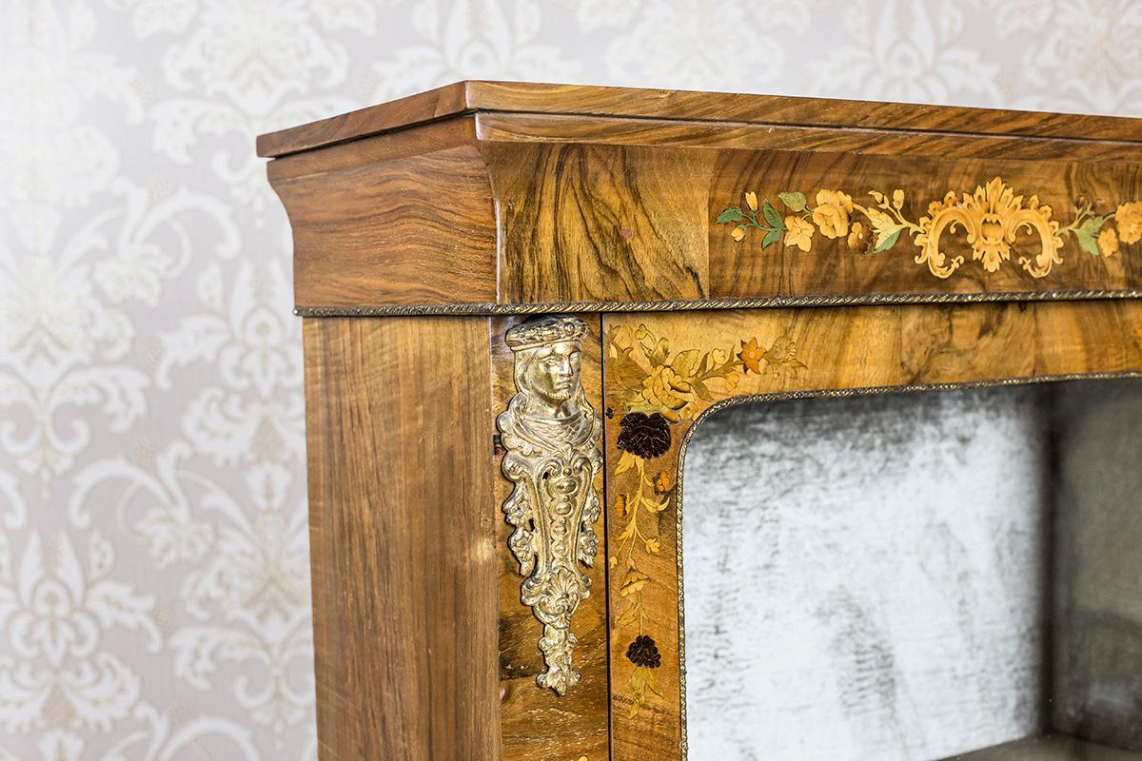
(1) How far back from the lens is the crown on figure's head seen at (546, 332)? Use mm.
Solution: 984 mm
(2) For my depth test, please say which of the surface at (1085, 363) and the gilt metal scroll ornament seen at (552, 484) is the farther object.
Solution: the surface at (1085, 363)
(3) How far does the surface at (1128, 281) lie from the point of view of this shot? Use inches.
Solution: 46.9 in
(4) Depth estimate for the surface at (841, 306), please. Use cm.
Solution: 107.4 cm
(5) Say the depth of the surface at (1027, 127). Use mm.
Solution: 1121 mm
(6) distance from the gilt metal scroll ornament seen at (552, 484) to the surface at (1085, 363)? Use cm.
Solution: 37.6 cm
